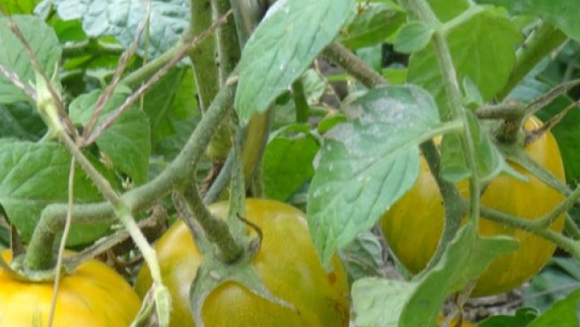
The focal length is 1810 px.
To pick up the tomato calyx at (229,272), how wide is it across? Around 32mm, I'd say.
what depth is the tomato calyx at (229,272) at I'd say 468mm.
